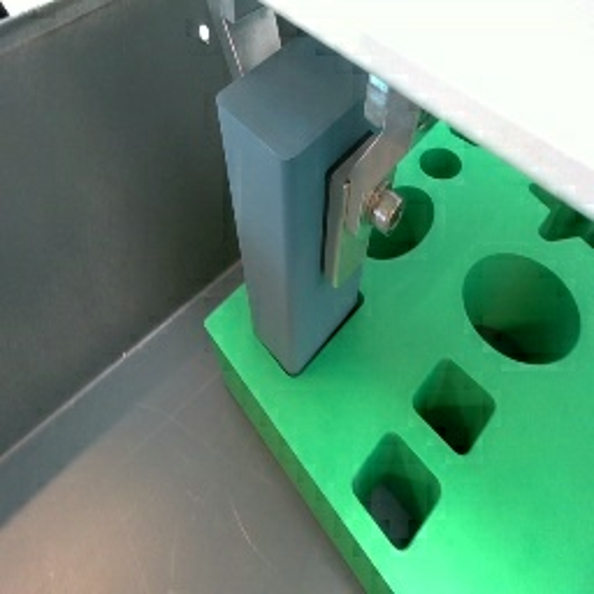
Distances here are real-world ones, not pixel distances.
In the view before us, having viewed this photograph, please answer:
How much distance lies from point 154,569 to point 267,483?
0.065 m

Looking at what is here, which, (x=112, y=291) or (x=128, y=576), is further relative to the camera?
(x=112, y=291)

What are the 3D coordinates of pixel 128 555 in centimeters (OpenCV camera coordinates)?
(-8.4, 10.1, 18.7)

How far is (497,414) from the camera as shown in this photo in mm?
152

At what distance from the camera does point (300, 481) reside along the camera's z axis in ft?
0.569

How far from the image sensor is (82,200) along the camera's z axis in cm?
20.8

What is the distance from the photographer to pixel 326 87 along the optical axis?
0.109 meters

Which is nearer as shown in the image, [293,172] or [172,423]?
[293,172]

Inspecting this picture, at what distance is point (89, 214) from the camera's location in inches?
8.37

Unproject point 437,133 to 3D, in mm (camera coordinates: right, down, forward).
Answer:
(103, -86, 251)

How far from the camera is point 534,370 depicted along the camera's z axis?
6.31 inches

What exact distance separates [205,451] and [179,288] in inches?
3.61

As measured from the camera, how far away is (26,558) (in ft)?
0.628

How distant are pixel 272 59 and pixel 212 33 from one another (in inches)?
5.32

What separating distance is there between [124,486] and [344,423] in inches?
5.25

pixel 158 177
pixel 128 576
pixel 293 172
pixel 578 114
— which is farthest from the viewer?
pixel 158 177

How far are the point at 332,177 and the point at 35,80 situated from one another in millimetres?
167

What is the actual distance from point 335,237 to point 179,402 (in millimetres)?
149

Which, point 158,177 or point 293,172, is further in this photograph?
point 158,177

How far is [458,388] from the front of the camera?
17.1 cm

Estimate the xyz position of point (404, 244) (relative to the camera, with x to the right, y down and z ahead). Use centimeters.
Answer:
(8.0, -2.7, 25.3)

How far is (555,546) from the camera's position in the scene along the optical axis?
12.8cm

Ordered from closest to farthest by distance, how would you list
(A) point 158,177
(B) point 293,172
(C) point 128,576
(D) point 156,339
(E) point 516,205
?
1. (B) point 293,172
2. (C) point 128,576
3. (E) point 516,205
4. (A) point 158,177
5. (D) point 156,339
